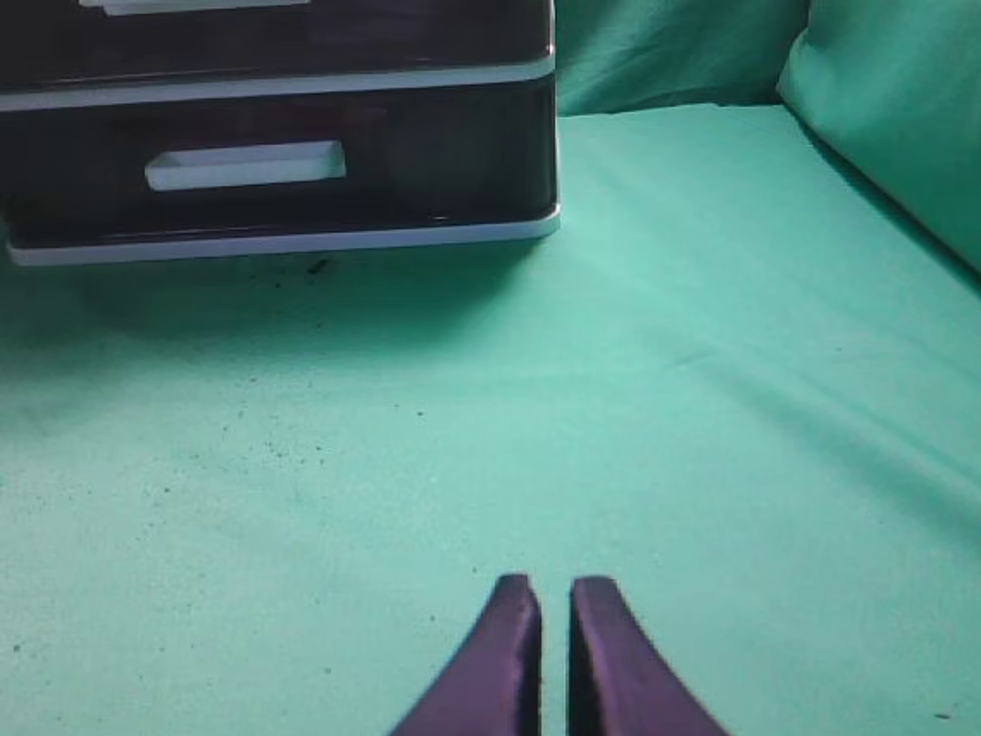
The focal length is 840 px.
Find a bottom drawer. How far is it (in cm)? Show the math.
Position in the image: (274, 162)
Edge pixels: (274, 96), (284, 248)
Size in the image = sqrt((284 - 274)^2 + (248 - 96)^2) = 152 px
Real size: about 8.6 cm
Depth = focal length * real size / size in the image = 840 * 8.6 / 152 = 47.5 cm
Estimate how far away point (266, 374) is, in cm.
41.5
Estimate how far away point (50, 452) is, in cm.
37.8
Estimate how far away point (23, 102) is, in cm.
42.4
